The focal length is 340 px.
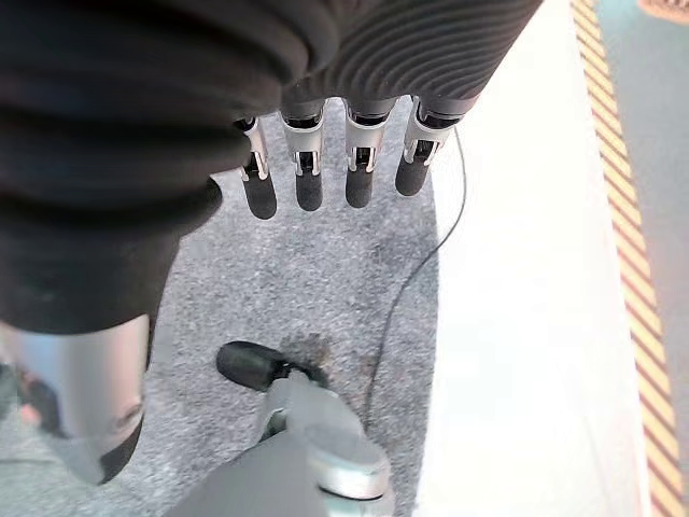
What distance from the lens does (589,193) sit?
2.640ft

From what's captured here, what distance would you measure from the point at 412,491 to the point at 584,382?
41.3cm

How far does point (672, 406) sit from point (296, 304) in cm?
81.4

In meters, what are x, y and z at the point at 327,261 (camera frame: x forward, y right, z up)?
(0.649, -0.003, 0.029)

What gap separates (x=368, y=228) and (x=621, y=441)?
65.9 centimetres

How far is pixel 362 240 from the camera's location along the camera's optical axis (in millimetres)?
672

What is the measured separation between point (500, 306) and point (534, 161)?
377 millimetres

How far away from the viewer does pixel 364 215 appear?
686 millimetres

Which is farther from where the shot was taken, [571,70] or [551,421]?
[571,70]

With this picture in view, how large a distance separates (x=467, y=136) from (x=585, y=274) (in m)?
0.40

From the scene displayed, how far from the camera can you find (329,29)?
6.3 centimetres

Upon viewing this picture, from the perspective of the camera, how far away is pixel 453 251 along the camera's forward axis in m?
0.71

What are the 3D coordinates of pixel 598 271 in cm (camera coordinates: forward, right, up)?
(75.5, 59.7, 1.0)

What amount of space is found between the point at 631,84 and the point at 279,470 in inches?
50.86

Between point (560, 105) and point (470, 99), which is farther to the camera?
point (560, 105)

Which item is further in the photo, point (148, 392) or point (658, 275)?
point (658, 275)

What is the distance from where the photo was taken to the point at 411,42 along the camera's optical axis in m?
0.08

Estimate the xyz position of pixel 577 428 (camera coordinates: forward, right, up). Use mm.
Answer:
(664, 485, -296)

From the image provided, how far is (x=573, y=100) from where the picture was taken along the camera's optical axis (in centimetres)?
87.6

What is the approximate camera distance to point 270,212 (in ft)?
0.62

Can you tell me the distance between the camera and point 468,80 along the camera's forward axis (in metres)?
0.10

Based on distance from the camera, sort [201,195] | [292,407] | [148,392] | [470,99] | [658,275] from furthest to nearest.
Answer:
[658,275]
[148,392]
[292,407]
[470,99]
[201,195]

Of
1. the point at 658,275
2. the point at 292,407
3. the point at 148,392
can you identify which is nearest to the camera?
the point at 292,407
